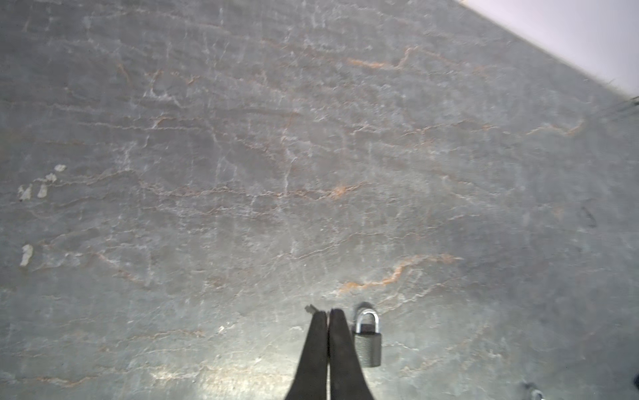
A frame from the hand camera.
* **estimated depth of the point at (115, 177):** 20 cm
* **depth to the point at (501, 301):** 30 cm
* **range to the point at (368, 25):** 32 cm
* **depth to the point at (68, 90):** 21 cm
* **depth of the point at (426, 178):** 30 cm
* **closer one (the point at (360, 75), the point at (206, 135)):** The point at (206, 135)
* **point-to-point distance the point at (368, 25)–the point at (115, 177):** 35 cm
